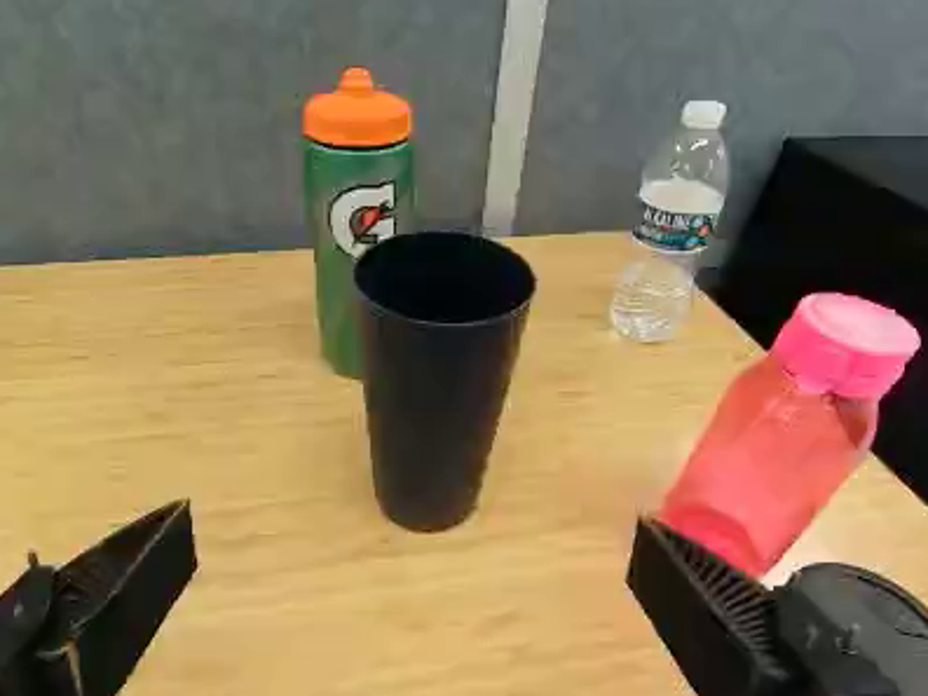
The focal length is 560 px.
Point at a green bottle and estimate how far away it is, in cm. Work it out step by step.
Location: (359, 169)
Edges: (308, 224), (411, 220)
Apparent size = √((411 - 308)² + (224 - 220)²) = 103 px
Actual size ≈ 7.1 cm
Depth = focal length · actual size / apparent size = 560 · 7.1 / 103 = 38.6 cm
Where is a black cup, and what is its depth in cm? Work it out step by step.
Location: (444, 294)
Edges: (444, 233), (444, 528)
Apparent size = 528 - 233 = 295 px
Actual size ≈ 17.8 cm
Depth = focal length · actual size / apparent size = 560 · 17.8 / 295 = 33.8 cm
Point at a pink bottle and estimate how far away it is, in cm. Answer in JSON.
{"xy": [793, 427], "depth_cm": 25.9}
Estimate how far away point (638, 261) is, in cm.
47.9
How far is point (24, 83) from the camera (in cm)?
51.5
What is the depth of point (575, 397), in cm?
46.2
